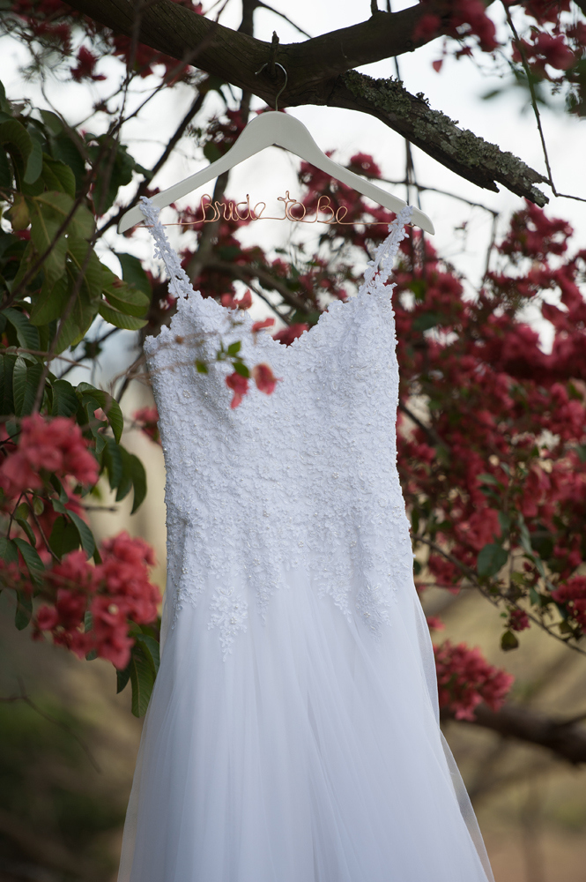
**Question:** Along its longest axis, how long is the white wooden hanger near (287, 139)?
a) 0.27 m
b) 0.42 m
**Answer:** b)

